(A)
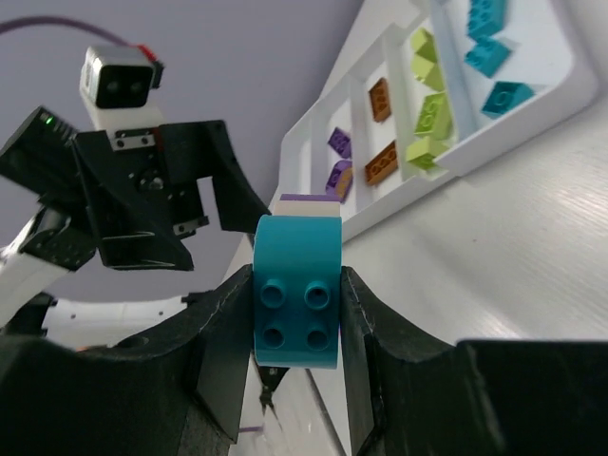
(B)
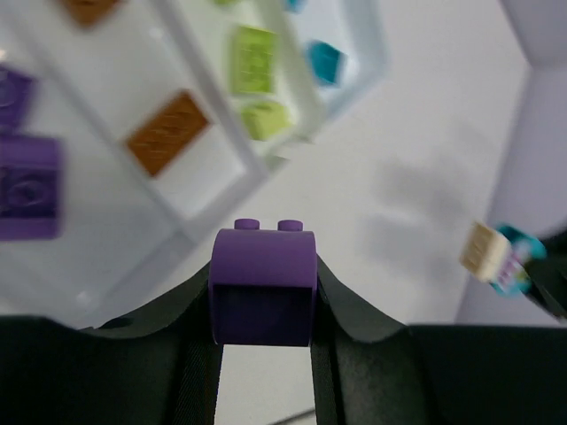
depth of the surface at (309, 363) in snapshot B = 0.45 m
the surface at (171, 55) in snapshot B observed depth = 0.24 m
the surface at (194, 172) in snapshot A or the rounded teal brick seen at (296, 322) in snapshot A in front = the rounded teal brick seen at (296, 322) in snapshot A
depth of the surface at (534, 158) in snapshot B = 0.75 m
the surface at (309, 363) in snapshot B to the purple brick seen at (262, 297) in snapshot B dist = 0.39 m
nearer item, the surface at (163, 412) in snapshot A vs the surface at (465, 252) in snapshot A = the surface at (163, 412) in snapshot A
